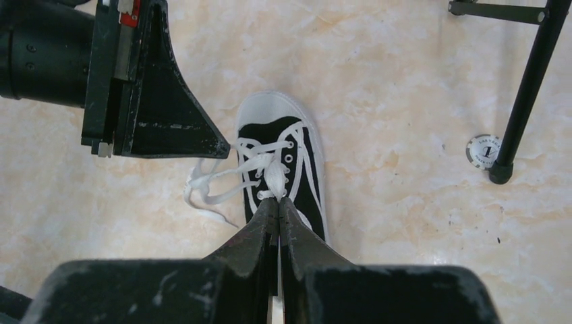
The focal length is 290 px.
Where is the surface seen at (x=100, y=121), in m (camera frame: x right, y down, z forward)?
(-0.105, -0.024, 0.164)

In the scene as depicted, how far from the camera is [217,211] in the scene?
362mm

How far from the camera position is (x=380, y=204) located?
1.059ft

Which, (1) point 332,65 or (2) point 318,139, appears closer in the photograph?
(2) point 318,139

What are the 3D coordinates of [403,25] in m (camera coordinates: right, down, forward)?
(0.149, -0.175, 0.367)

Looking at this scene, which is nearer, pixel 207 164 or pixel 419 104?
pixel 419 104

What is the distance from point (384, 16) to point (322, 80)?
11.7 cm

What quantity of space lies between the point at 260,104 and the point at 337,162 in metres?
0.113

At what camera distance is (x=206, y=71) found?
1.360 ft

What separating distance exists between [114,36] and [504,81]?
380mm

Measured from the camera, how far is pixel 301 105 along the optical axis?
371 millimetres

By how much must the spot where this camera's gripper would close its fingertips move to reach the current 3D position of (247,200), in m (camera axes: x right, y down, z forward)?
(-0.033, 0.015, 0.137)

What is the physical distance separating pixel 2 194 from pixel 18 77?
424mm

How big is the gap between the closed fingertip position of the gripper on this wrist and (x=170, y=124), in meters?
0.106

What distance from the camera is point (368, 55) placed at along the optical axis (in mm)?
367

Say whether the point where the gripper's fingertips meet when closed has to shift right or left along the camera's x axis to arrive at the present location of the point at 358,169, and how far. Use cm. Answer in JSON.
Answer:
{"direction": "right", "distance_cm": 8.7}

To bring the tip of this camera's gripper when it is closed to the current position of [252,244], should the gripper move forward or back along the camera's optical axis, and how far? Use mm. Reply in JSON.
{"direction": "back", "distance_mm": 63}

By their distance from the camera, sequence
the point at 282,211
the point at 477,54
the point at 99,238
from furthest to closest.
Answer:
the point at 99,238, the point at 477,54, the point at 282,211

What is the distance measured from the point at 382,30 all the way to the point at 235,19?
20.9 cm

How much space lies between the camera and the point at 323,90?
0.369 m

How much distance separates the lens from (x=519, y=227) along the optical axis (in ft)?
0.948

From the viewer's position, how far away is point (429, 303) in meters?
0.031

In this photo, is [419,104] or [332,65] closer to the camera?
[419,104]

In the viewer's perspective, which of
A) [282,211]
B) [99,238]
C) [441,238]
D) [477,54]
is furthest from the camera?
[99,238]

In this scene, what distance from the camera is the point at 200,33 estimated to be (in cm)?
43.4

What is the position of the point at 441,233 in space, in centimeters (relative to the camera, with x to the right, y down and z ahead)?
(16.2, 7.3, 30.3)

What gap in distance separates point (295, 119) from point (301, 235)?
0.243m
